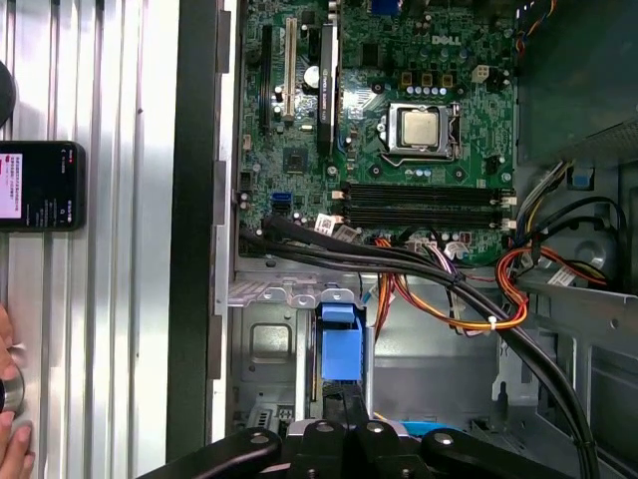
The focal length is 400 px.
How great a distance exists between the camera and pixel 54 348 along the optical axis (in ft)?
1.165

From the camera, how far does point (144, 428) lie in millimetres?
356

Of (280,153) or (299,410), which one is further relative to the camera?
(280,153)

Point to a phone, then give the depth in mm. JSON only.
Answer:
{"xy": [40, 184], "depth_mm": 342}

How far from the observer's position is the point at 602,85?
10.15 inches

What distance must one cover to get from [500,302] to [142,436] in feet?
1.123

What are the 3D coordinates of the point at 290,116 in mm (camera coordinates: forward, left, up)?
(335, 24, 109)

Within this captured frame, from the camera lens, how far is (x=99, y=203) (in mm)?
358

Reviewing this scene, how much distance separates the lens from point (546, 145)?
1.042 feet

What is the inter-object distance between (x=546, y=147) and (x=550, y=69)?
0.063 meters

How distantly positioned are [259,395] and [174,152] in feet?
0.806

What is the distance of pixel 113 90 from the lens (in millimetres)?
360

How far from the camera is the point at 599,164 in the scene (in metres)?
0.346

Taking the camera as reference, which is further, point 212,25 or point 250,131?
point 250,131

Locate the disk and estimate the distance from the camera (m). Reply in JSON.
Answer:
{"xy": [339, 344], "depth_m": 0.206}

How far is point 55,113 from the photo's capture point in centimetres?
35.7

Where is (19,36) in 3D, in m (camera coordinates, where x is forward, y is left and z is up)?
(0.357, 0.274, 0.190)

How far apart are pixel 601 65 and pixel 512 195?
0.368 ft

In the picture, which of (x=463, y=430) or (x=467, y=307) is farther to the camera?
(x=463, y=430)
